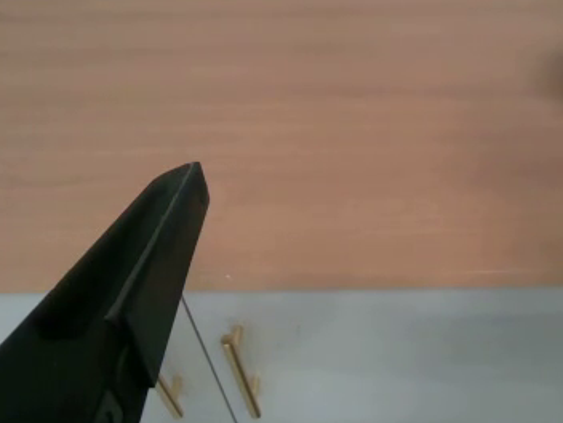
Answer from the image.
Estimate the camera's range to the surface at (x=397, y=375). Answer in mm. 498 millimeters
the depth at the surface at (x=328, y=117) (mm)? 523 millimeters
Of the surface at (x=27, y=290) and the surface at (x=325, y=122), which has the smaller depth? the surface at (x=27, y=290)
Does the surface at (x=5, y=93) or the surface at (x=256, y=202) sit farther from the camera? the surface at (x=5, y=93)
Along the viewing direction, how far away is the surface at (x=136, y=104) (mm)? 578 millimeters
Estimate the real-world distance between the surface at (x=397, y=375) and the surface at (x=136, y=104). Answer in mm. 389 millimeters
